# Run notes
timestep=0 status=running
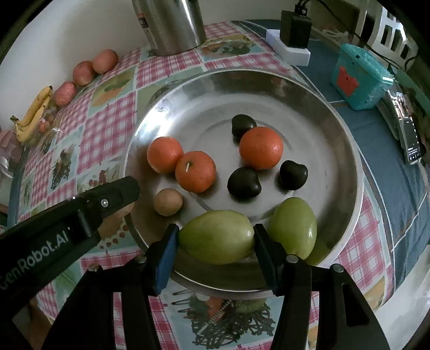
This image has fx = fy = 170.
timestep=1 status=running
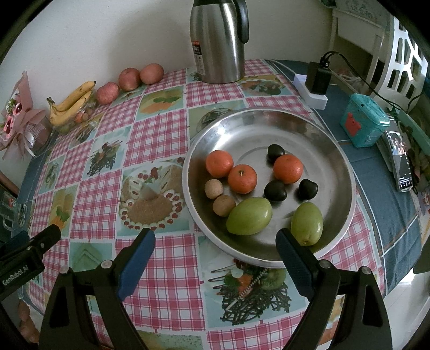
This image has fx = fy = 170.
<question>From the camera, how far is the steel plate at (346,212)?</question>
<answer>Approximately 148 mm</answer>
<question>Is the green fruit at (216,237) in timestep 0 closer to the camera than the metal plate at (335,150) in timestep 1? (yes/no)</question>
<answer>Yes</answer>
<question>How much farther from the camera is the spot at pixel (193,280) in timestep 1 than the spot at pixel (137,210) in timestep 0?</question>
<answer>32 mm</answer>
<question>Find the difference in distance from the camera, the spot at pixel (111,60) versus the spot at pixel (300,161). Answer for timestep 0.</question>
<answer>Approximately 116 mm</answer>
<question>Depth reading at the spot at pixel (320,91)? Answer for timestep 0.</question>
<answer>Approximately 173 mm</answer>
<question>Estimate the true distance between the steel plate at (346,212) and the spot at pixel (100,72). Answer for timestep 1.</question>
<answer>Approximately 700 mm</answer>
